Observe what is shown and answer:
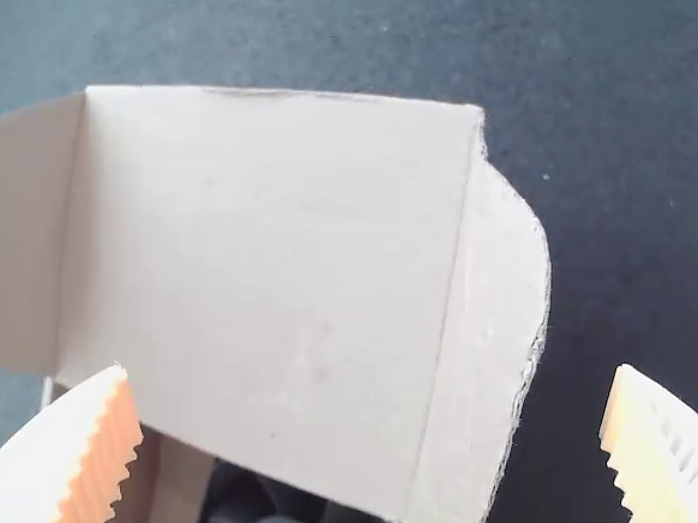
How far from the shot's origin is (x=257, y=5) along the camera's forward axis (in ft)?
1.232

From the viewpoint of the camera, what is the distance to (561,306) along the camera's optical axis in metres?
0.274

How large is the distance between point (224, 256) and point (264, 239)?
1.6 cm

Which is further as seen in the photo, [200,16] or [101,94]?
[200,16]

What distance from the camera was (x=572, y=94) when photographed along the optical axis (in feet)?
0.959

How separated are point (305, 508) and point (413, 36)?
24.0cm

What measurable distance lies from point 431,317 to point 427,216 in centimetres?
2.8

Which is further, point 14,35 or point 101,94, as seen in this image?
point 14,35

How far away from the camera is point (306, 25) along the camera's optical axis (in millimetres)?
358

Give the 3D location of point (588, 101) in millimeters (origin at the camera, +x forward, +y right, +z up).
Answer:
(289, 113, 77)

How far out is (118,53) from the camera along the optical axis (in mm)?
412

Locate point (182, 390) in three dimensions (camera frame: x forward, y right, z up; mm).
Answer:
(220, -58, -44)

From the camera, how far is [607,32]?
0.292 metres

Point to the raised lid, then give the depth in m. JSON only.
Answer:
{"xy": [269, 282], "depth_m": 0.203}

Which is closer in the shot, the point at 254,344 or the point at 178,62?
the point at 254,344

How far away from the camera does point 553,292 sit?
27.7cm

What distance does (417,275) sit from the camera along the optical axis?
0.183m

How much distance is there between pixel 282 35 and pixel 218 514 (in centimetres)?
26.1
